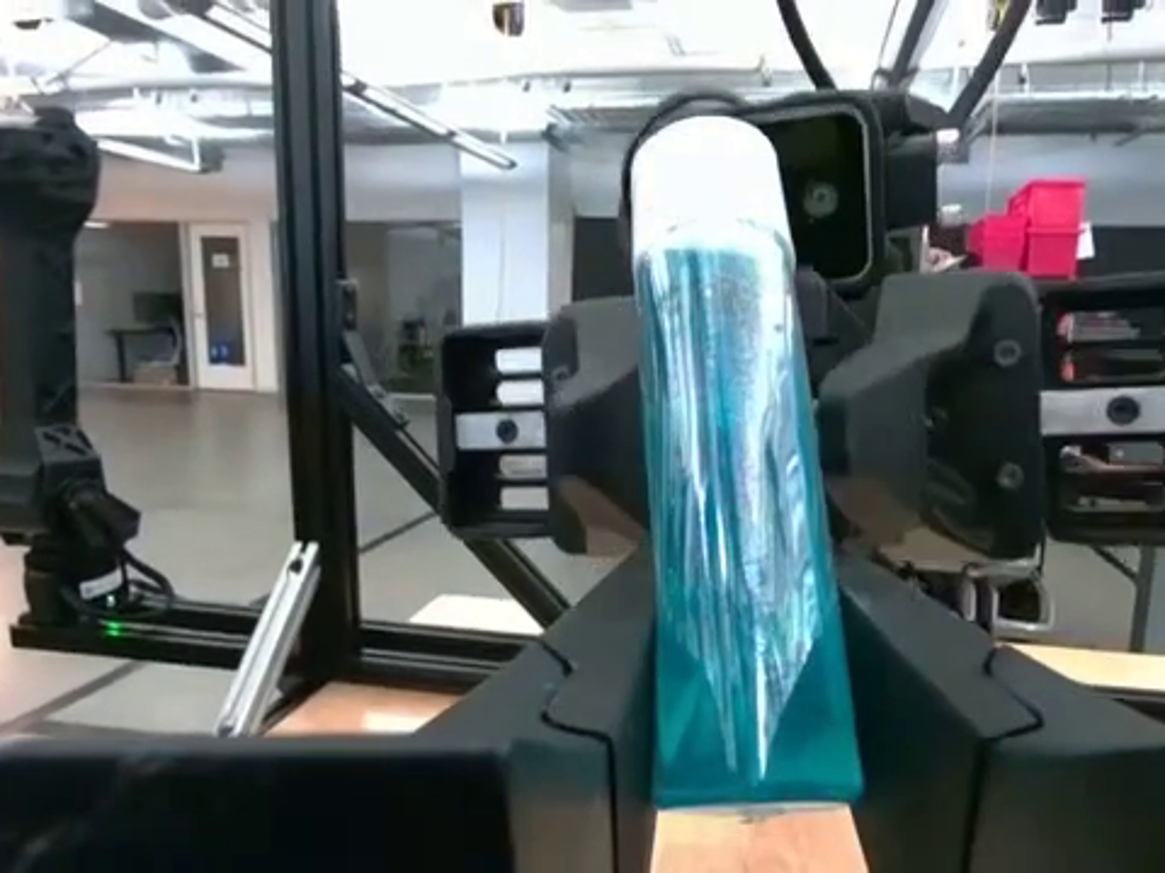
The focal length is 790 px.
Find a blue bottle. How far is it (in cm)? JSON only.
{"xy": [758, 728], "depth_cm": 7.4}
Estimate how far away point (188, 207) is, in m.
4.74
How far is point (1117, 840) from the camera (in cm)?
4.4
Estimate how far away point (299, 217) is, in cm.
53.2
